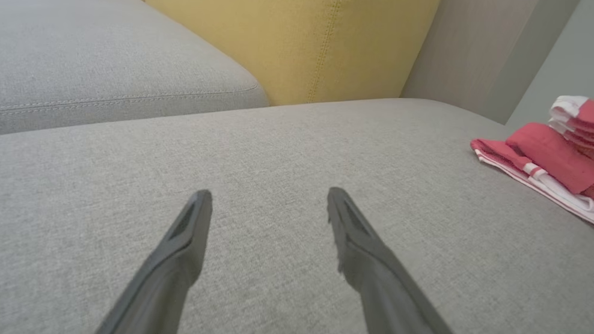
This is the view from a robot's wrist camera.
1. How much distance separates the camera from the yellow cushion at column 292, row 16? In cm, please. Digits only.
53.0
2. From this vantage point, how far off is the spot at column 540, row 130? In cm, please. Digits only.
30.9
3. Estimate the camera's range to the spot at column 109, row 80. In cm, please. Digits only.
38.8
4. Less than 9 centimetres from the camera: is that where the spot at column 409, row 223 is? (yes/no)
No.
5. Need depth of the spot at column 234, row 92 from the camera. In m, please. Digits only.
0.498
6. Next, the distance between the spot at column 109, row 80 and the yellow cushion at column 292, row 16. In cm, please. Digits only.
32.6
